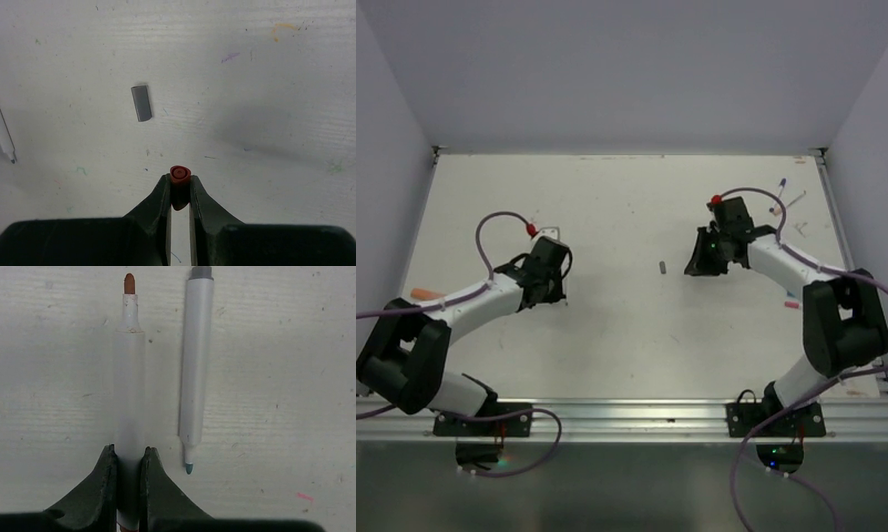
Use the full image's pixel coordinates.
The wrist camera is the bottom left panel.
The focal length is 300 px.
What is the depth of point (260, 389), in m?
0.169
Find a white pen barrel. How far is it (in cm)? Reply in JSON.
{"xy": [129, 383], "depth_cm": 11.0}
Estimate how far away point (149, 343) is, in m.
0.159
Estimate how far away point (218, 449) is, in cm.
17.6
